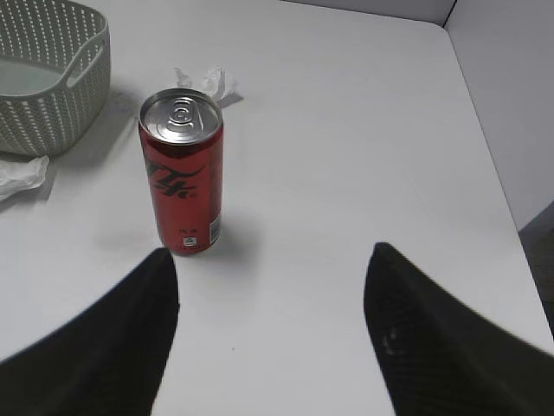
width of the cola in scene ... 5.3 centimetres
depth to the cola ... 29.0 centimetres
